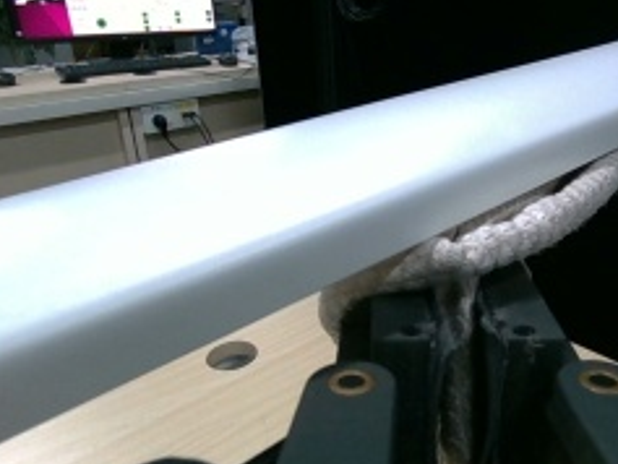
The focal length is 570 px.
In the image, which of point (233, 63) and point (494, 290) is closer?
point (494, 290)

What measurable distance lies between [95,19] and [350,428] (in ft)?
6.853

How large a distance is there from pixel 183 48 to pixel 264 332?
1.750m

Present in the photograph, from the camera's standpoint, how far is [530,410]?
0.073 meters

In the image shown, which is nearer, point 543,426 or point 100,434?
point 543,426

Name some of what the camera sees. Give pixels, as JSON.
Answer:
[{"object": "white rope", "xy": [460, 280]}, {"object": "bar", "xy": [238, 220]}]

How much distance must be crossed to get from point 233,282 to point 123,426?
19.01 inches

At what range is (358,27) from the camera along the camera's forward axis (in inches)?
57.94

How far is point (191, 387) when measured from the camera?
536mm

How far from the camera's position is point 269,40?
5.024 feet

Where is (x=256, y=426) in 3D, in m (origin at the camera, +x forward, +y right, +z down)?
(0.479, -0.042, 0.163)

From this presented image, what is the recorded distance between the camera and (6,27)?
6.195 ft

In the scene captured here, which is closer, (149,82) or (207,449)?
(207,449)

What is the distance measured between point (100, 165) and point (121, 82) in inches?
9.40

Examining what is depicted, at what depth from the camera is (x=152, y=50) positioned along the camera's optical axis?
6.815ft

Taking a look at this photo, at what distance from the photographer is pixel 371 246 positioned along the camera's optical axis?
0.238ft

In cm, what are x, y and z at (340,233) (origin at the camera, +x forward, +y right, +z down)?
(6.9, 0.4, 0.0)

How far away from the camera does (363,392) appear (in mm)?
67
